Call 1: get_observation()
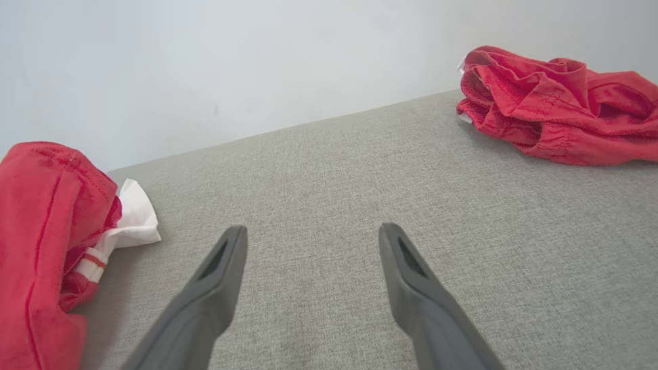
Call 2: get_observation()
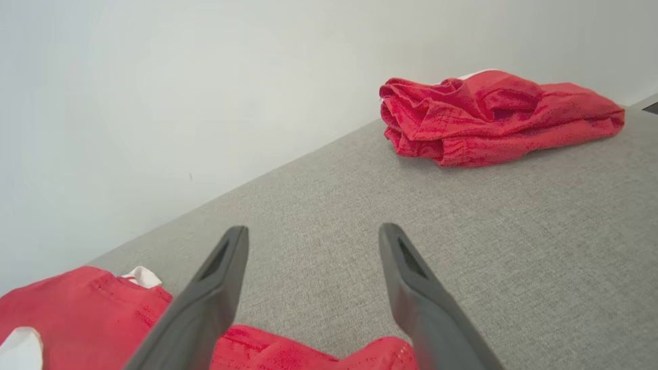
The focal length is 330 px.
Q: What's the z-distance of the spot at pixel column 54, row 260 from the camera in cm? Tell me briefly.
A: 62.1 centimetres.
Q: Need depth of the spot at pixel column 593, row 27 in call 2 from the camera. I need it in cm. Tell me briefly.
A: 62.2 centimetres or so.
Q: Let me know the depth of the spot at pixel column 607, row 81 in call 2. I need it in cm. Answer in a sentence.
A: It's roughly 66.3 centimetres from the lens.
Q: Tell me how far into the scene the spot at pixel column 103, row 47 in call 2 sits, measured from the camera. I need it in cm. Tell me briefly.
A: 51.5 centimetres, roughly.
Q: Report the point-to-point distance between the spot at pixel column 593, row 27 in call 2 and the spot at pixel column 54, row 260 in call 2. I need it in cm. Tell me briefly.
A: roughly 109.9 centimetres
